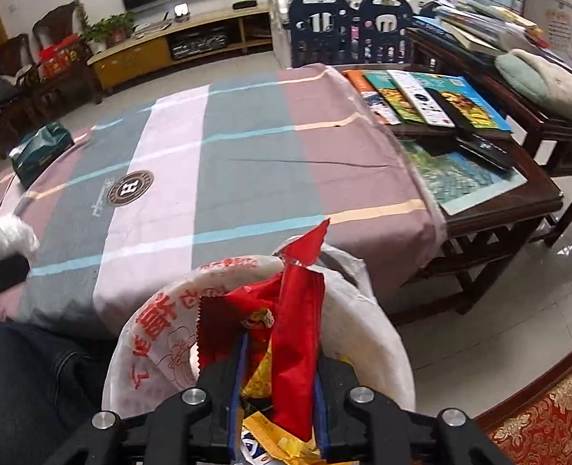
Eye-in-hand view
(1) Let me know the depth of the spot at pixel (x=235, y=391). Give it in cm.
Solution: It's 7.3 centimeters away.
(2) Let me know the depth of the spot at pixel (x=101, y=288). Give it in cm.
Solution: It's 31.3 centimeters away.
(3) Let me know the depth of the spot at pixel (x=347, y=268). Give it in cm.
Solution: It's 29.7 centimeters away.
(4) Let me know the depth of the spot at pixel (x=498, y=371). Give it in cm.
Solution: It's 59.7 centimeters away.
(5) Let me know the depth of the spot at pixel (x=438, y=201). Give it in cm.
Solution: It's 36.4 centimeters away.
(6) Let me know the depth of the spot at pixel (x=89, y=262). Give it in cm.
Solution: It's 34.1 centimeters away.
